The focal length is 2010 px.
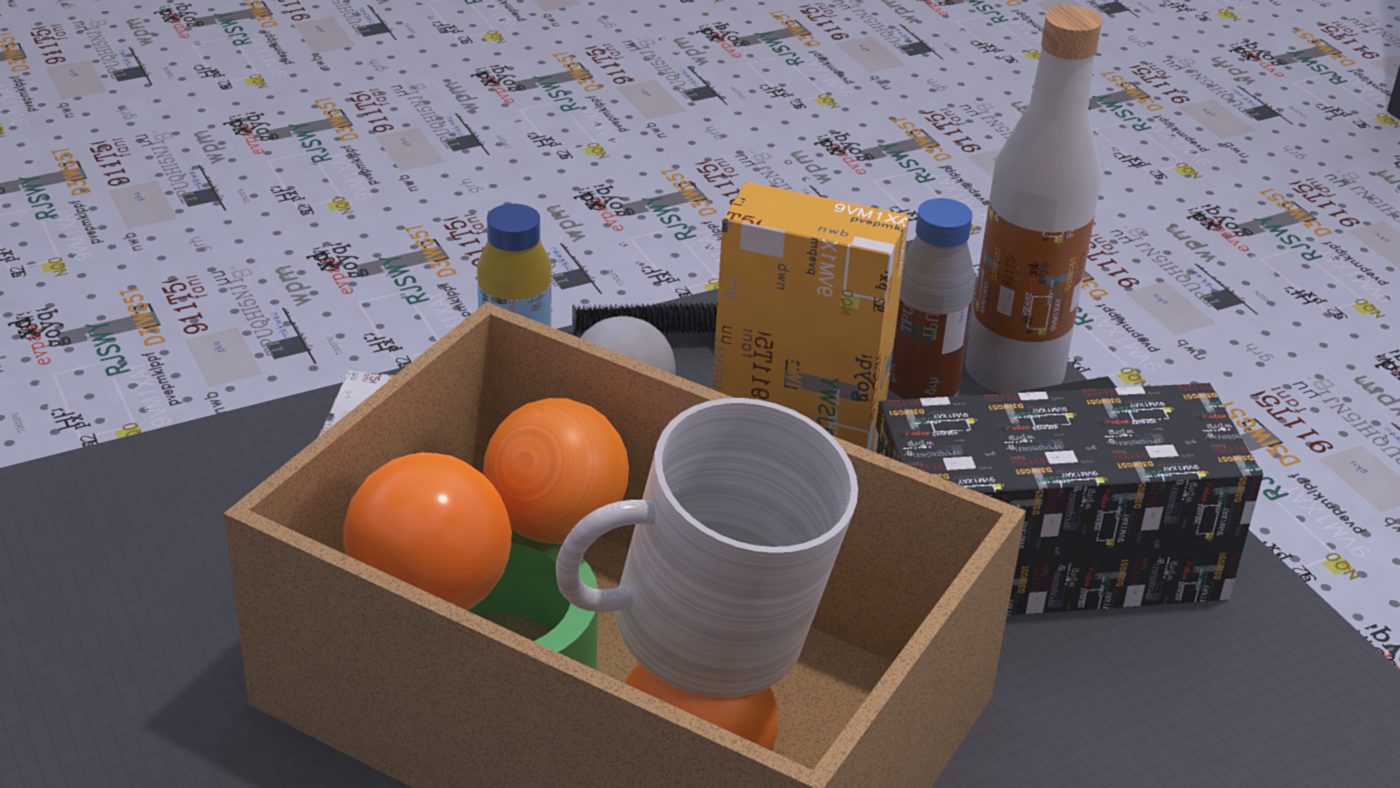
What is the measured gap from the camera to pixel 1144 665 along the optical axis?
1.012 meters

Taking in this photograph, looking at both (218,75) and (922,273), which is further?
(218,75)

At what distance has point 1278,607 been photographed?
105.1cm

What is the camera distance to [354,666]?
0.901 metres

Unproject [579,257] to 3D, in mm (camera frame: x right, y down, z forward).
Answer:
(-148, -168, 2473)

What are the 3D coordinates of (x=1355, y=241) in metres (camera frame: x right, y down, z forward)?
(0.839, -0.195, 2.579)

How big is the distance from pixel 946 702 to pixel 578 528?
198mm

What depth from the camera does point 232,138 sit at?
2.667m

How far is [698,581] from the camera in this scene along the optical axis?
0.831 metres

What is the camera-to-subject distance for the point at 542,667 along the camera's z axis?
83.0 centimetres

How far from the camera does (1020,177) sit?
1.110 metres

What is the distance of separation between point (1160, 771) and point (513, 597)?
326 millimetres

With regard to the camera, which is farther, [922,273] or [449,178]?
[449,178]

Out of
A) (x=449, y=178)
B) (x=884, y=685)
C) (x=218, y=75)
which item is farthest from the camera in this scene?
(x=218, y=75)

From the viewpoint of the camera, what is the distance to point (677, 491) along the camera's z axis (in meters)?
0.898

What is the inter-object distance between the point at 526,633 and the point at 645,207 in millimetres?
1605

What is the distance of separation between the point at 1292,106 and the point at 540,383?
2.090 m
